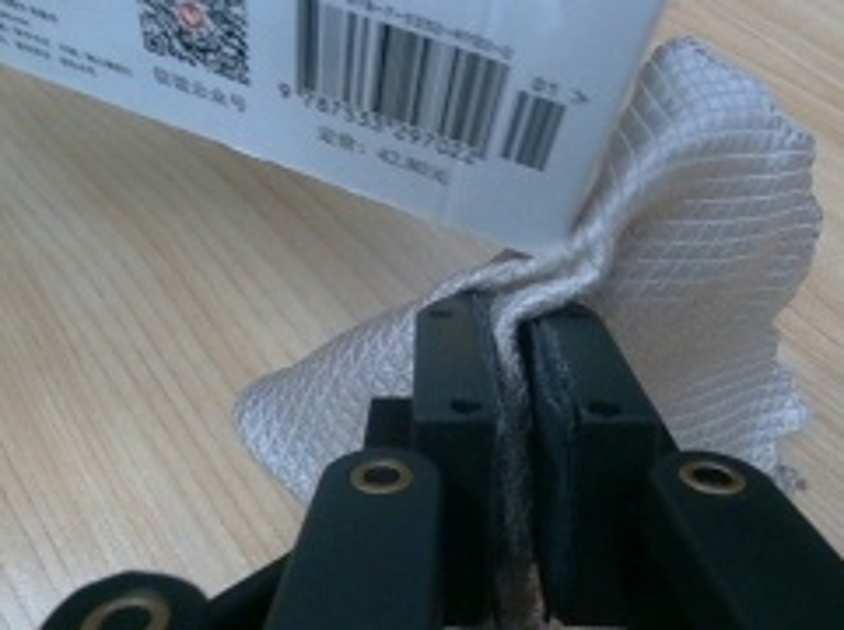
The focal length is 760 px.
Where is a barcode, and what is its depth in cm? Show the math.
Pixel: (418, 82)
Endpoints: (299, 41), (494, 108)
Span in pixels = sqrt((494 - 299)^2 + (108 - 41)^2) = 206 px
Real span: about 2.4 cm
Distance from the camera = focal length * real span / span in pixels = 760 * 2.4 / 206 = 8.9 cm
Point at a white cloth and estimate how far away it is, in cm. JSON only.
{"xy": [681, 260], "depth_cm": 11.7}
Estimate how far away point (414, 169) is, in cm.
9.5
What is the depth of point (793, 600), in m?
0.056
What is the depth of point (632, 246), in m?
0.109
